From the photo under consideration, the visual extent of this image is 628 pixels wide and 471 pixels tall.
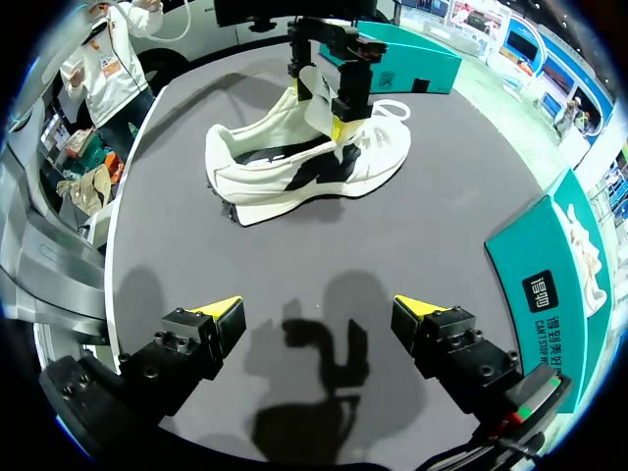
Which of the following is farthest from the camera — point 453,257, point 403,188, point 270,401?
point 403,188

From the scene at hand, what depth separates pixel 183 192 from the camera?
0.963 ft

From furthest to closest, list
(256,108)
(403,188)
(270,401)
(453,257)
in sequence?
(256,108) > (403,188) > (453,257) > (270,401)

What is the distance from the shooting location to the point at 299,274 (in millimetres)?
236

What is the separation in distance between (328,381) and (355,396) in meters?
0.038

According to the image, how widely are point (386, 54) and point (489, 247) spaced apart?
0.421 m

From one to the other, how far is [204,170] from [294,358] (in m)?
0.319

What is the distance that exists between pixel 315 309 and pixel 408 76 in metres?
0.531

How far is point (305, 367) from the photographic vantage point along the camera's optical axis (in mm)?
188

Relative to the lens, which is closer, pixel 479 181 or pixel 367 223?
pixel 367 223

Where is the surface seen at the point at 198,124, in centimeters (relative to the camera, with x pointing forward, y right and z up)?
(38.0, -27.6, 23.4)

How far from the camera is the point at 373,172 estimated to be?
262mm

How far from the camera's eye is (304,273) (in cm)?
23.6

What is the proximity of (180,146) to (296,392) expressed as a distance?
1.569 ft

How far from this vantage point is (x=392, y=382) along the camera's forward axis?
0.575 ft

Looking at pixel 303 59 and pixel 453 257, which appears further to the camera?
pixel 453 257

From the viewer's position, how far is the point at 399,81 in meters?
0.389

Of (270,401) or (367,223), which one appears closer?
(270,401)

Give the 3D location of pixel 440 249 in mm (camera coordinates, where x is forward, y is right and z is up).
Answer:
(244, 163, -32)

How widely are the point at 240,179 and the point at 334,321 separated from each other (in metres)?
0.181

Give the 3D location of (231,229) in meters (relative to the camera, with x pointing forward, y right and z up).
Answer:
(0.263, -0.117, -0.004)

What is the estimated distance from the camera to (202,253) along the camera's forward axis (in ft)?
0.812

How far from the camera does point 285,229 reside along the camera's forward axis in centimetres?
26.2
